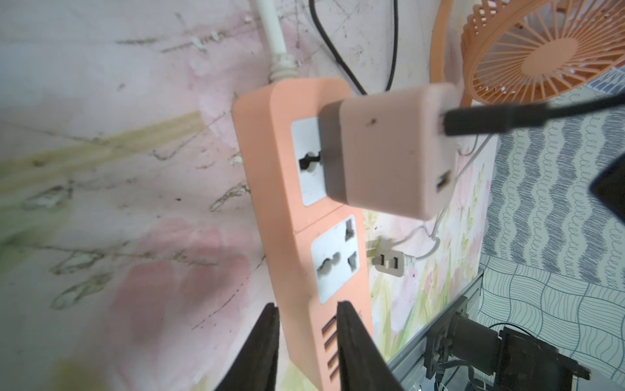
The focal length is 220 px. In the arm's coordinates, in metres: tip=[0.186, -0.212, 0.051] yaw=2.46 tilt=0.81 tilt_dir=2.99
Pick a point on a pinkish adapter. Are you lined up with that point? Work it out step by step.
Pinkish adapter: pixel (389, 149)
Going straight down, the gripper lands at: (288, 300)
Error right in the picture ≈ 0.007 m
Error up in the picture ≈ 0.065 m
Picture right, in the arm's axes = (cos(yaw), sin(yaw)) = (cos(2.46), sin(2.46)) = (-0.777, 0.630)
Picture up, in the arm's axes = (-sin(yaw), cos(yaw)) = (-0.630, -0.777)
Move = error right × picture right + error up × picture up = 0.007 × (-0.777, 0.630) + 0.065 × (-0.630, -0.777) = (-0.046, -0.046) m
Goal = tip + move = (0.186, -0.212) + (-0.046, -0.046) = (0.140, -0.258) m
Distance to move = √((-0.046)² + (-0.046)²) = 0.065 m
Lined up (within 0.02 m)? 0.065 ≥ 0.02, so no
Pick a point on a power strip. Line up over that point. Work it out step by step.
Power strip: pixel (288, 204)
Going straight down, the gripper lands at: (288, 300)
Error right in the picture ≈ -0.008 m
Error up in the picture ≈ 0.046 m
Picture right, in the arm's axes = (cos(yaw), sin(yaw)) = (cos(2.46), sin(2.46)) = (-0.777, 0.630)
Picture up, in the arm's axes = (-sin(yaw), cos(yaw)) = (-0.630, -0.777)
Move = error right × picture right + error up × picture up = -0.008 × (-0.777, 0.630) + 0.046 × (-0.630, -0.777) = (-0.023, -0.041) m
Goal = tip + move = (0.186, -0.212) + (-0.023, -0.041) = (0.163, -0.253) m
Distance to move = √((-0.023)² + (-0.041)²) = 0.047 m
Lined up to begin with (within 0.02 m)? 0.047 ≥ 0.02, so no
